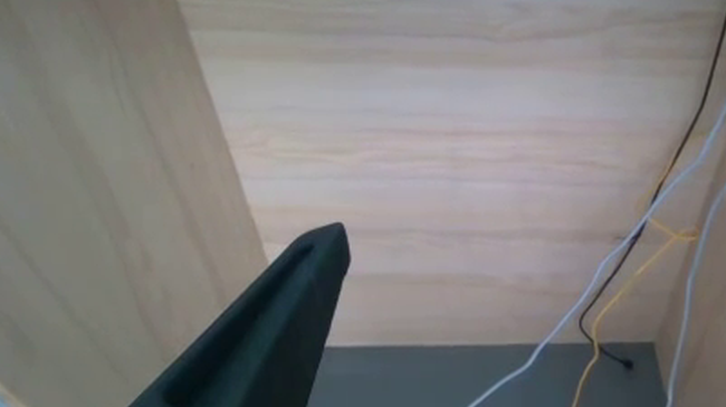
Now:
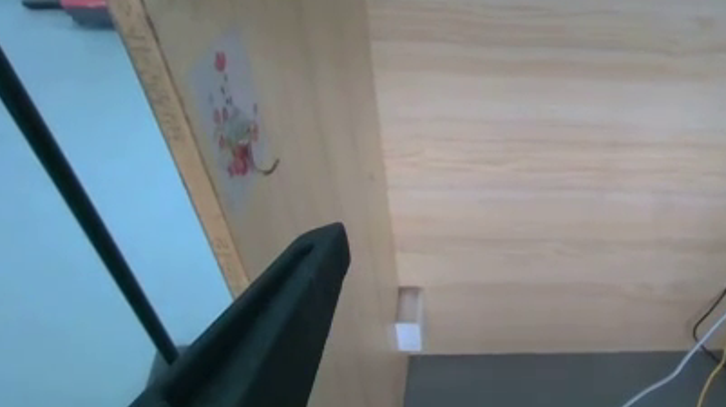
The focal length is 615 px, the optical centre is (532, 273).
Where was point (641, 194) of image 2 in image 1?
[497, 182]
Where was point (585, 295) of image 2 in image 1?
[464, 285]
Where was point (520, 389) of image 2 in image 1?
[405, 379]
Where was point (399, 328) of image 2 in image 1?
hidden
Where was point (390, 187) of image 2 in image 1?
[242, 174]
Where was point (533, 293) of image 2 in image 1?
[410, 283]
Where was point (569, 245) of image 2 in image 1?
[436, 234]
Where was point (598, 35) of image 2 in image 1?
[414, 22]
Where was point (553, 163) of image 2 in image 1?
[399, 151]
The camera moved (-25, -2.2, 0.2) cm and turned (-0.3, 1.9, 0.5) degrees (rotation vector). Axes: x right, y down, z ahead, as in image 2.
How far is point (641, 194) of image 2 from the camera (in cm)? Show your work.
In image 1: (497, 182)
Lens distortion: small
Without the rotation = (497, 182) rotated by (0.3, -1.9, -0.5) degrees = (476, 179)
Disparity in x = 476 - 641 = -165 px
Pixels from centre = 476 - 532 = -56 px
Depth = (focal length * move right - pixels from centre * move ahead) / disparity = (615 * (-25) - (-56) * 0.2) / (-165) = (-15375 - (-11.2)) / (-165) = -15363.8 / (-165) = 93.1 cm
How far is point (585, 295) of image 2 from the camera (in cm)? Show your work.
In image 1: (464, 285)
Lens distortion: small
Without the rotation = (464, 285) rotated by (0.3, -1.9, -0.5) degrees = (443, 283)
Disparity in x = 443 - 585 = -142 px
Pixels from centre = 443 - 532 = -89 px
Depth = (focal length * move right - pixels from centre * move ahead) / disparity = (615 * (-25) - (-89) * 0.2) / (-142) = (-15375 - (-17.8)) / (-142) = -15357.2 / (-142) = 108.1 cm
